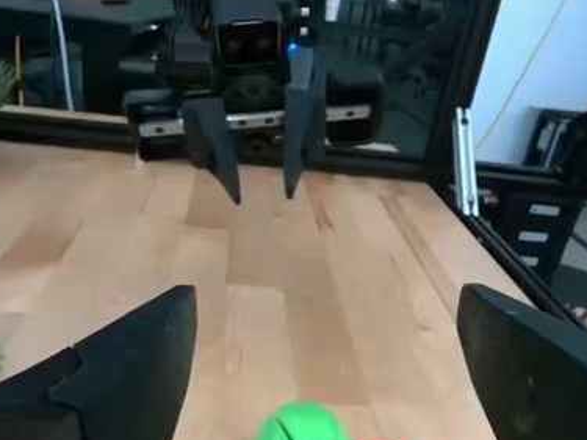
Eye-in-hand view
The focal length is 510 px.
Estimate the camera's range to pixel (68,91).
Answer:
0.954 metres
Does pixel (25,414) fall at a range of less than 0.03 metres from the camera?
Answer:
No
